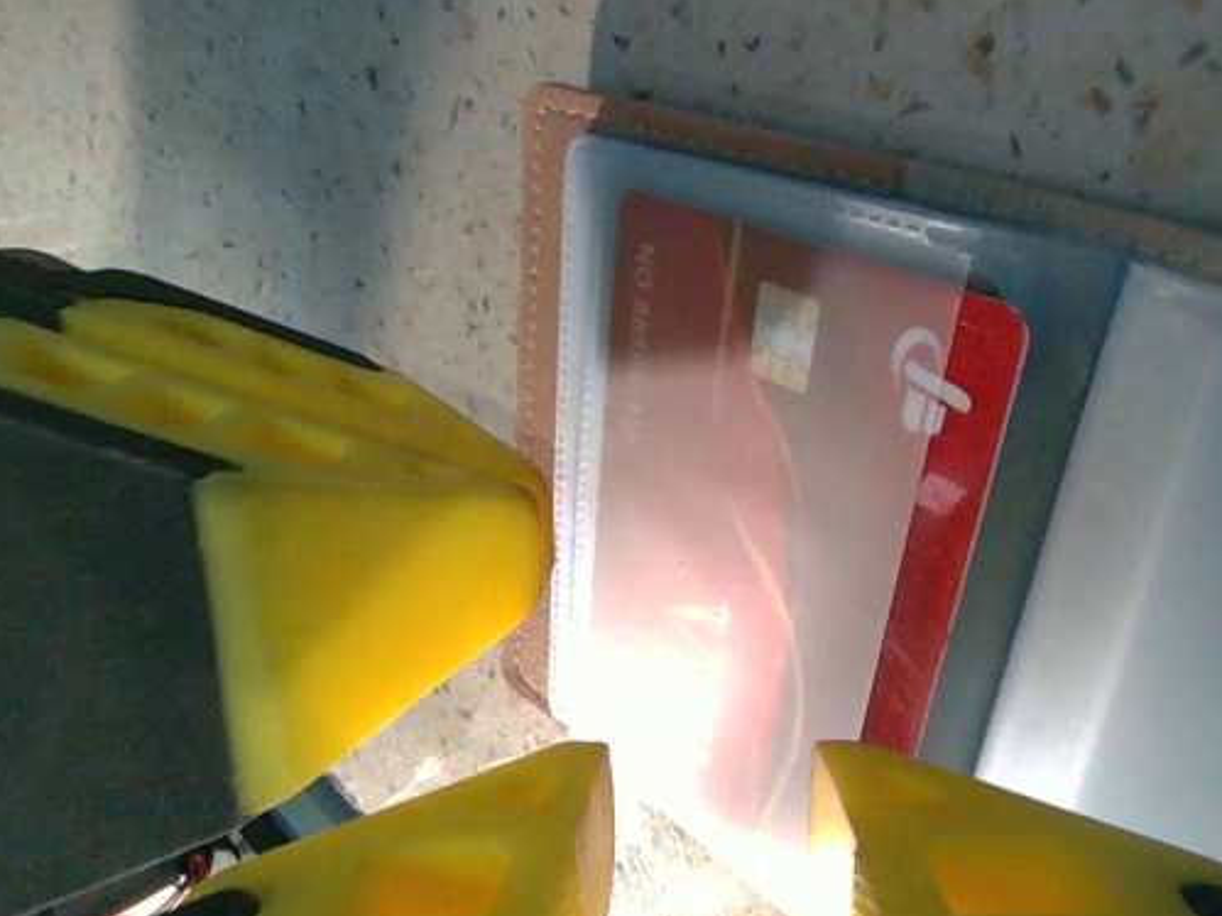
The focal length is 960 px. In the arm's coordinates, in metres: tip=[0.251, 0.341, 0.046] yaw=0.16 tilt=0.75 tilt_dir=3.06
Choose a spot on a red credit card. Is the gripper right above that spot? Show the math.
Red credit card: at (743, 473)
Spot straight below the gripper: (852, 688)
Error right in the image ≈ -0.016 m
Error up in the image ≈ 0.023 m
Image right, in the arm's axes = (cos(yaw), sin(yaw)) = (cos(0.16), sin(0.16)) = (0.987, 0.159)
Image up, in the arm's axes = (-sin(yaw), cos(yaw)) = (-0.159, 0.987)
Move = error right × image right + error up × image up = -0.016 × (0.987, 0.159) + 0.023 × (-0.159, 0.987) = (-0.019, 0.020) m
Target = tip + move = (0.251, 0.341) + (-0.019, 0.020) = (0.232, 0.361) m
Distance to move = √((-0.019)² + 0.020²) = 0.028 m
Lined up (within 0.02 m)? 0.028 ≥ 0.02, so no
